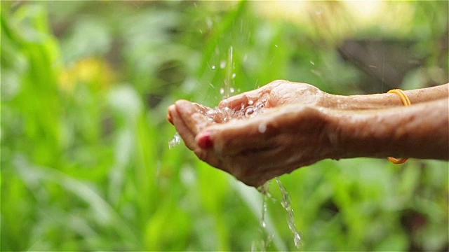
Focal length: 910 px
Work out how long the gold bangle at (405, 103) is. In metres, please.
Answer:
0.067 m
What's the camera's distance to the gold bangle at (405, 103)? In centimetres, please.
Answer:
81.9 cm
